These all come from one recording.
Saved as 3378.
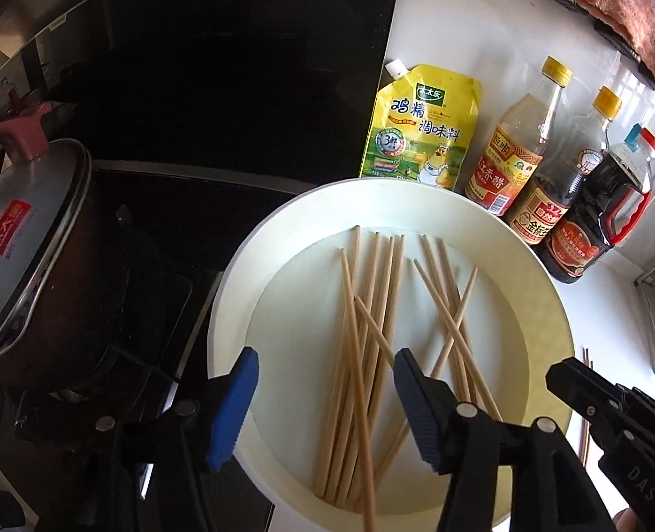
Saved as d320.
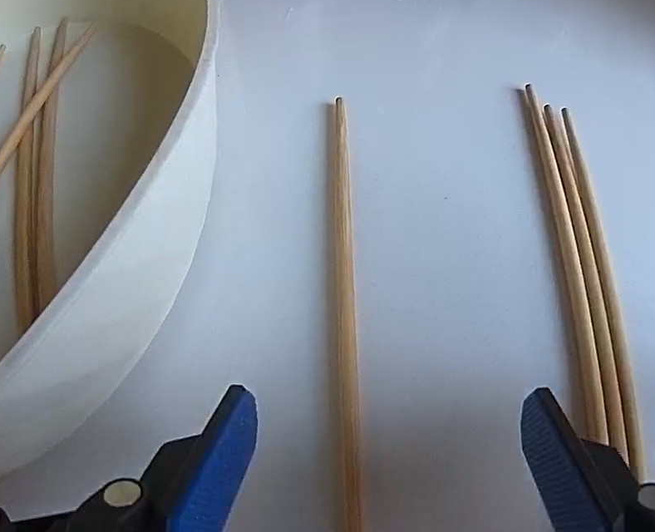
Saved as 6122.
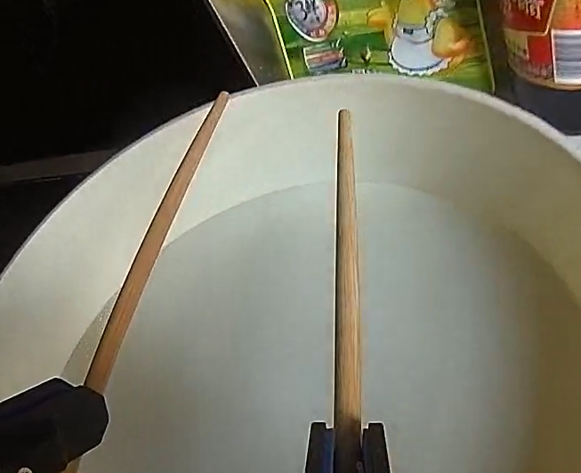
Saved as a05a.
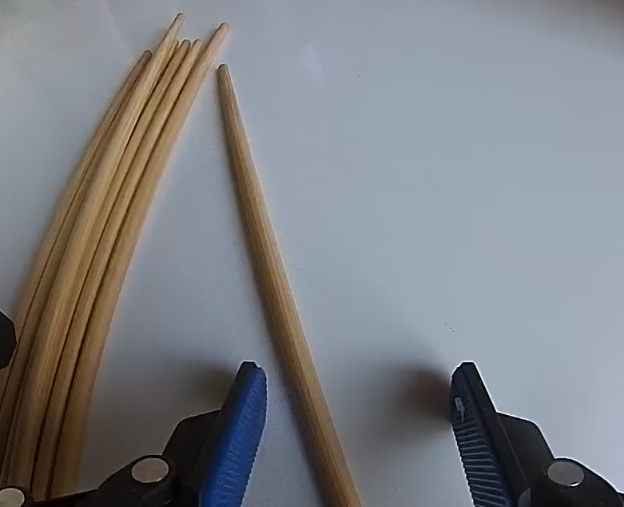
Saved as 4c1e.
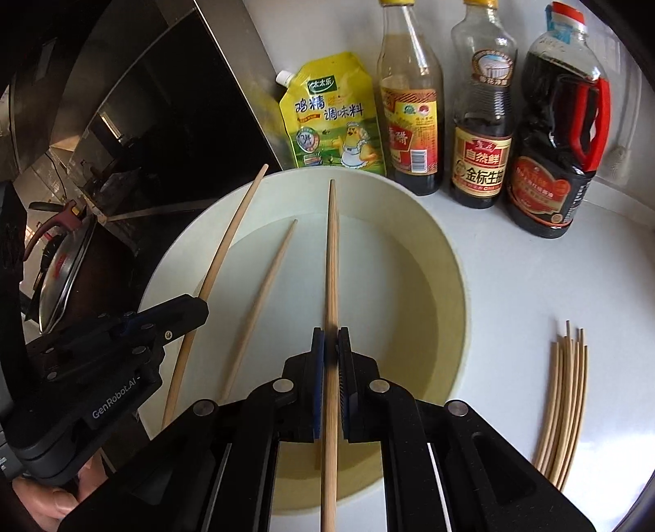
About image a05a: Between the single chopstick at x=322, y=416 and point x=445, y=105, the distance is 5 inches.
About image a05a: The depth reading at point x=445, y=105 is 7 inches.
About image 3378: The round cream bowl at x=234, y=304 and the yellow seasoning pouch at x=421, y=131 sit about 11 inches from each other.
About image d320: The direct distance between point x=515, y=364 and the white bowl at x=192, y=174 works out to 5 inches.
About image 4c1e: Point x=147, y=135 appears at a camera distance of 11 inches.
